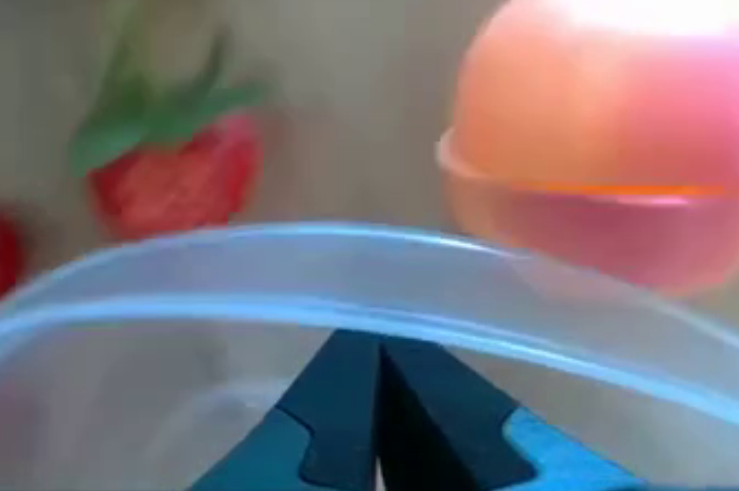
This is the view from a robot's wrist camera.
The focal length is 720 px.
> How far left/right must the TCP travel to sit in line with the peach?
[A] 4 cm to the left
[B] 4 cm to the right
B
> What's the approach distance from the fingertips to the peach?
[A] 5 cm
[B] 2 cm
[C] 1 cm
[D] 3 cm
C
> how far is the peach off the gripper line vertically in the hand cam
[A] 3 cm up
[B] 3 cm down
A
